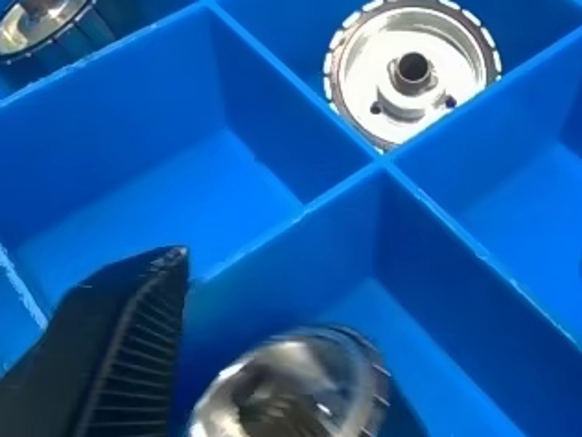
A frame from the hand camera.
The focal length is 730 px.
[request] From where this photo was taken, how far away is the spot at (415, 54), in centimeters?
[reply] 15.6 cm, roughly.
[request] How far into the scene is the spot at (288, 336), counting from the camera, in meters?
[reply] 0.118 m or so.
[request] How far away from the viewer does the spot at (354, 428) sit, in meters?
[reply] Somewhere near 0.103 m.
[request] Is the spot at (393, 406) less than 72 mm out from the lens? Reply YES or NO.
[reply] NO
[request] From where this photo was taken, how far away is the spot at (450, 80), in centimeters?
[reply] Somewhere near 15.7 cm.
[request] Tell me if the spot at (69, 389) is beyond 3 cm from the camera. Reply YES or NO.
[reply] YES
